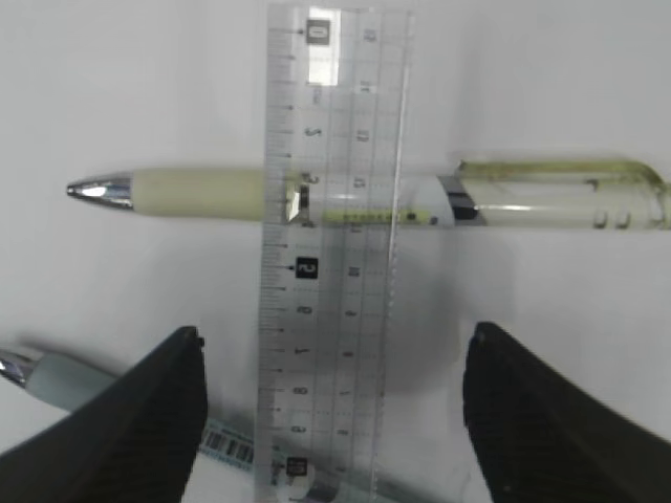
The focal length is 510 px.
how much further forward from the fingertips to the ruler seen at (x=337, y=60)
Still 1.4 cm.
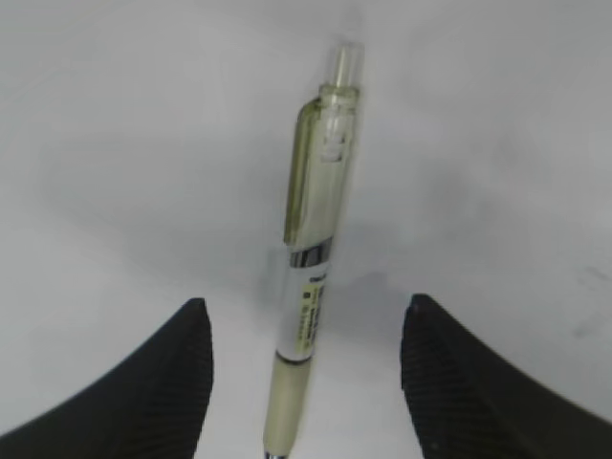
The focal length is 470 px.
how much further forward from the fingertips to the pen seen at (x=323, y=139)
Still 2.2 cm.
